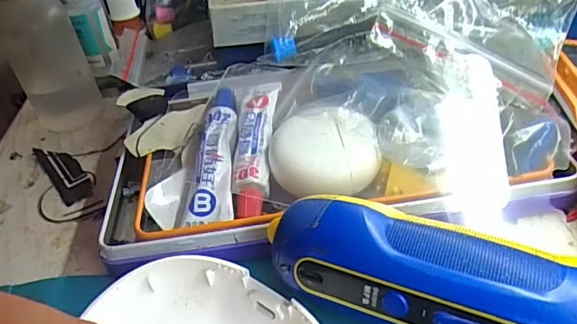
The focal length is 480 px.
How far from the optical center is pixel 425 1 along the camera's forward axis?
19.8 centimetres

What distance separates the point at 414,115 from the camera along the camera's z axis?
7.72 inches

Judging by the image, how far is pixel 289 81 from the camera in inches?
9.39

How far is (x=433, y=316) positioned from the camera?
12.6cm

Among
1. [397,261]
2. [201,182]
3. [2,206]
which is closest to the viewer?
[397,261]

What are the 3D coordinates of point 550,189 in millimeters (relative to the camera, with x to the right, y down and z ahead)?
(97, 10, 178)

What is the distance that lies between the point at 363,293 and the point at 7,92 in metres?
0.60

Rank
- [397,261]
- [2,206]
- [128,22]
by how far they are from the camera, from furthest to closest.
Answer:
[128,22] → [2,206] → [397,261]

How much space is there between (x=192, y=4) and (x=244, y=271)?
220mm

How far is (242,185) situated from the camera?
19.3 cm

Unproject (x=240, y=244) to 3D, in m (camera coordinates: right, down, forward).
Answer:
(-0.018, 0.031, 0.177)

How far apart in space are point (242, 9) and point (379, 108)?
0.09 metres

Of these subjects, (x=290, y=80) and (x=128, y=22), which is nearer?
(x=290, y=80)

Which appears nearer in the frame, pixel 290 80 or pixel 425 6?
pixel 425 6

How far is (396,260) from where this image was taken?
0.426 ft

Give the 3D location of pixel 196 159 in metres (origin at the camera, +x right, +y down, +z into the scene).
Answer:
(-0.040, -0.001, 0.206)

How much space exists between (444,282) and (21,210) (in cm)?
19.1

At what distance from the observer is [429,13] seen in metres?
0.20

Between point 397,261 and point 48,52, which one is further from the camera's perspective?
point 48,52

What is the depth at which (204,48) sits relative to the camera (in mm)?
274

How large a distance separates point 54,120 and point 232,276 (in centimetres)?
16.7

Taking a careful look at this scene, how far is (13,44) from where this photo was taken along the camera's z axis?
0.24 m

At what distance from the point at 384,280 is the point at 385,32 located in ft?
0.36
